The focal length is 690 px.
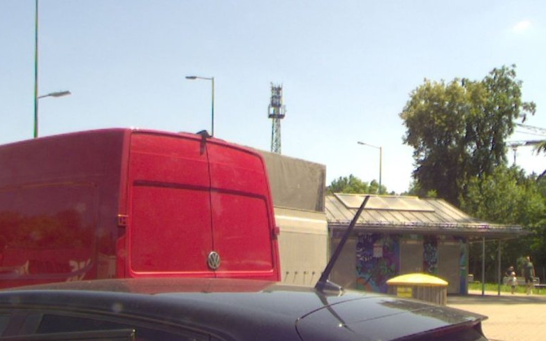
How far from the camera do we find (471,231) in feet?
91.1

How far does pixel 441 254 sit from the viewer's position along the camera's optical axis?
29.6 m

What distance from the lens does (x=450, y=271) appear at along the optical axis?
2956 centimetres

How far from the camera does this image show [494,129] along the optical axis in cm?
6295

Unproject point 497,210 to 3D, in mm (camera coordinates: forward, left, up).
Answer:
(47765, -16012, -2764)

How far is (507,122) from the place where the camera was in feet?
206

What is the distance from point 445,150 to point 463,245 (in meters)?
36.0

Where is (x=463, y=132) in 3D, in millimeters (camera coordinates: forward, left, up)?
(69546, -19471, 3672)

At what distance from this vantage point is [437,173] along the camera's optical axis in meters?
64.6

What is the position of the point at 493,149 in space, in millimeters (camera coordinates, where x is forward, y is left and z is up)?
(63384, -20711, 1874)

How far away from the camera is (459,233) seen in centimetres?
2823

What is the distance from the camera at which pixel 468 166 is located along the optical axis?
62.7 metres

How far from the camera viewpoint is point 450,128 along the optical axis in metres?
62.1

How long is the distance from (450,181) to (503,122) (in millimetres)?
7060
